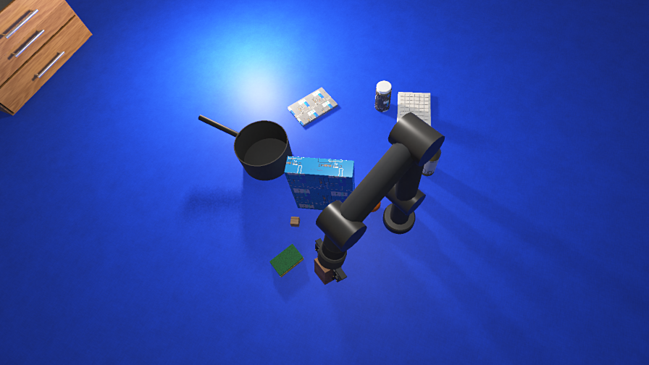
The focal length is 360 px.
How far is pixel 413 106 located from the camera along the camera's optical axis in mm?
1428

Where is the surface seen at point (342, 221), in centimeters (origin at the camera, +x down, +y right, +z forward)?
(8.7, 4.1, 79.3)

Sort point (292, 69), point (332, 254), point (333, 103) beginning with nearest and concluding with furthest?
1. point (332, 254)
2. point (333, 103)
3. point (292, 69)

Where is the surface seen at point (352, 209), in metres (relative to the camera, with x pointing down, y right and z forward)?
(0.060, 0.062, 0.791)

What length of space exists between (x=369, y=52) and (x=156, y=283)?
4.184 feet

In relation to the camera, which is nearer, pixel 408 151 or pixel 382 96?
pixel 408 151

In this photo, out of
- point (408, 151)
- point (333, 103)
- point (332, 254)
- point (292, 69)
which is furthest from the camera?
point (292, 69)

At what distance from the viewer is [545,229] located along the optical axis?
46.04 inches

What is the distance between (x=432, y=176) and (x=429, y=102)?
1.088ft

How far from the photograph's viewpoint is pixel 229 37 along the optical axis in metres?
1.74

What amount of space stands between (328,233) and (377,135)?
2.274 ft

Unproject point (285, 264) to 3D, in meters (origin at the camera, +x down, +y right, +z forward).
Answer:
(0.270, -0.127, 1.166)

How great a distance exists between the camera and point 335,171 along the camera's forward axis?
1.03m

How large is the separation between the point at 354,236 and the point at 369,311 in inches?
16.37

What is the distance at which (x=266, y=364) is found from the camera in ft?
3.47

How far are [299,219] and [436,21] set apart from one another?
3.782 feet

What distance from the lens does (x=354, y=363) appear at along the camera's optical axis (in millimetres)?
1038

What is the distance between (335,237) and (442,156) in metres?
0.71

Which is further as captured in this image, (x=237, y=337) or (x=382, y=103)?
(x=382, y=103)

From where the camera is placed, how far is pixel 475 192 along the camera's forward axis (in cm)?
125.2

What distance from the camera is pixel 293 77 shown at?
157.7 cm

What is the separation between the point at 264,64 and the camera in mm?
1630
